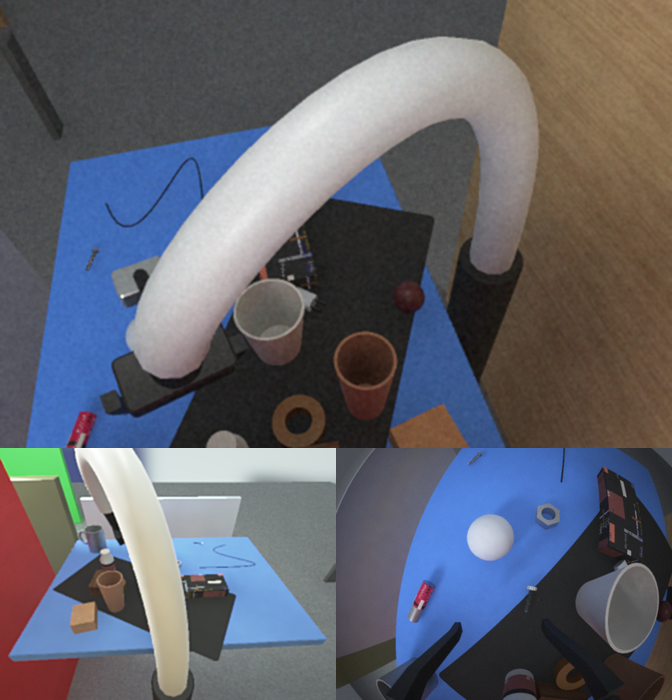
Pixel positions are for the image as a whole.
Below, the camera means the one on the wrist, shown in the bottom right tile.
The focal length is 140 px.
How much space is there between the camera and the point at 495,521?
0.137 meters

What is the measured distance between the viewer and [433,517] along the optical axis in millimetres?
206

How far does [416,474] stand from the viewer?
0.985 feet

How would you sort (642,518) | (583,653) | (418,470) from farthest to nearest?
(418,470) → (642,518) → (583,653)

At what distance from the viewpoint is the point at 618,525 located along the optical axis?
14.4cm

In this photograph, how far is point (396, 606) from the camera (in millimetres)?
396

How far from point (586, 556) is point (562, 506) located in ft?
0.284

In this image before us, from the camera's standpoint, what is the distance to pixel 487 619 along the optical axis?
7.21 inches

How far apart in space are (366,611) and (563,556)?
0.520m

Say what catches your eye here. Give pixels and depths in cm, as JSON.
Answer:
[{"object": "cup", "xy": [624, 606], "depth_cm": 12.8}, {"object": "bottle", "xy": [519, 686], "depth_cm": 13.0}, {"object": "ball", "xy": [490, 537], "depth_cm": 13.5}, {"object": "block", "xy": [557, 692], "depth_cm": 14.0}, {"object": "bolt", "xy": [529, 597], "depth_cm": 17.1}, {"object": "battery", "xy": [420, 600], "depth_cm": 17.5}]

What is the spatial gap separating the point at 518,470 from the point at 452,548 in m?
0.181

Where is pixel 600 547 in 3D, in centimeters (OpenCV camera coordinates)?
(14.3, -3.9, 16.7)

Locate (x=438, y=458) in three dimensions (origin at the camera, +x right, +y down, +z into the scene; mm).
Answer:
(-250, -440, 354)

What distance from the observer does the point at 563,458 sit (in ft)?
0.624

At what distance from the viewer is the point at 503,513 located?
19.3 centimetres

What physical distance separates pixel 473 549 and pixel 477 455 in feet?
0.725

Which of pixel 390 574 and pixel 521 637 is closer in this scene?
pixel 521 637

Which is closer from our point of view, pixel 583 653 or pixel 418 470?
pixel 583 653
